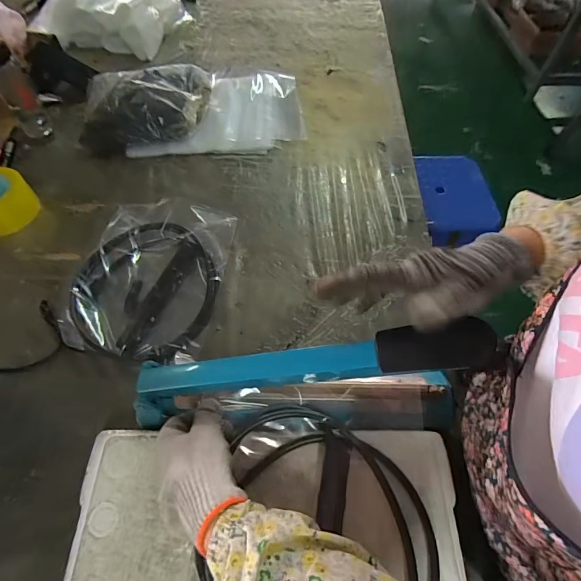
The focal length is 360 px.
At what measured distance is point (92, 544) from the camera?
366 millimetres

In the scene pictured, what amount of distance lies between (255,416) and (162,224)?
1.288 ft

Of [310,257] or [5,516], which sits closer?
[5,516]

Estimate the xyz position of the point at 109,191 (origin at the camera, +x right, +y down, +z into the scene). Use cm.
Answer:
(-36.5, -20.0, 72.6)

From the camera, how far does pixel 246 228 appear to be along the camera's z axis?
2.162 ft

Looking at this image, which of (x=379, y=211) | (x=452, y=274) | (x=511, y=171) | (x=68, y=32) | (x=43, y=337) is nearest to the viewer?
(x=452, y=274)

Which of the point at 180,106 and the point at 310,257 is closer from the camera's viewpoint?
the point at 310,257

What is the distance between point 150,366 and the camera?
0.413 m

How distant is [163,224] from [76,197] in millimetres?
232

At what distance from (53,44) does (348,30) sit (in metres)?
0.769

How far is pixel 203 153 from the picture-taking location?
2.504 feet

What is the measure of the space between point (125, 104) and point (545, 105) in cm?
240.2

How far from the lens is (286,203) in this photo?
2.294ft

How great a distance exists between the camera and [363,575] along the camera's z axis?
0.802 ft

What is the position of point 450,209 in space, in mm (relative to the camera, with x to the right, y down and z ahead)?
(437, -220, 985)

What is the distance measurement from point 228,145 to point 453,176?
0.660 metres

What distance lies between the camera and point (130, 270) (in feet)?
1.971

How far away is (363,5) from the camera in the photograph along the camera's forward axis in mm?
1119

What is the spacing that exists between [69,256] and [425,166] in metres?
0.949

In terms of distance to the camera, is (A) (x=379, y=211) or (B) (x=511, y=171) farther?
(B) (x=511, y=171)

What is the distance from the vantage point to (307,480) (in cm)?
40.0

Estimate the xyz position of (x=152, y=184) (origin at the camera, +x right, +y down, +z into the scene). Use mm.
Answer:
(-273, -209, 715)

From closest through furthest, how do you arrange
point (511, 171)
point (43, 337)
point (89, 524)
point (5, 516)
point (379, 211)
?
point (89, 524) → point (5, 516) → point (43, 337) → point (379, 211) → point (511, 171)
